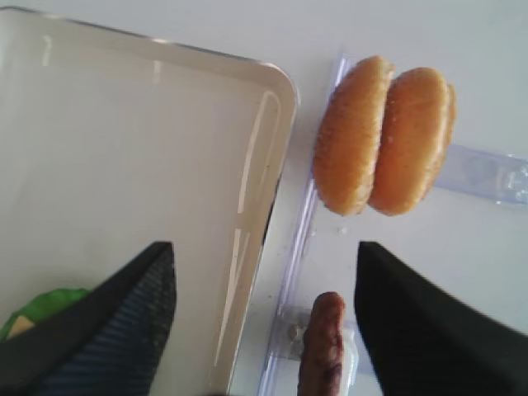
For the TCP to aim directly at the bun located at (347, 144), the required in-plane correction is 0.042m to the right and 0.013m up.
The forward distance from the fingertips along the gripper's axis to the bun located at (347, 144) is 0.091m.
